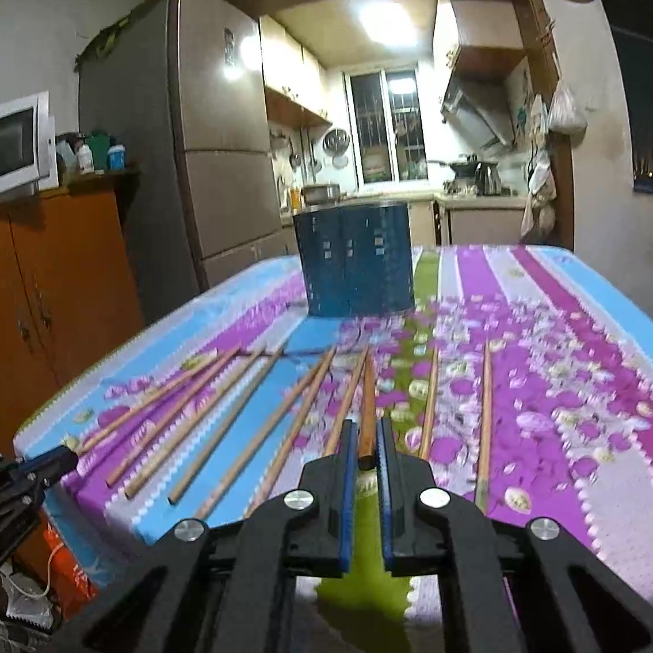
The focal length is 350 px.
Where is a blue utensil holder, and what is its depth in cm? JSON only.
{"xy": [356, 255], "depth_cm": 41.7}
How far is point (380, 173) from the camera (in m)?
3.437
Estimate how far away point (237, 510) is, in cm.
19.2
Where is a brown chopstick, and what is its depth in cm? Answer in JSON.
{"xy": [222, 362], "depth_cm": 37.7}
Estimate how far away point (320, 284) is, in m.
0.451
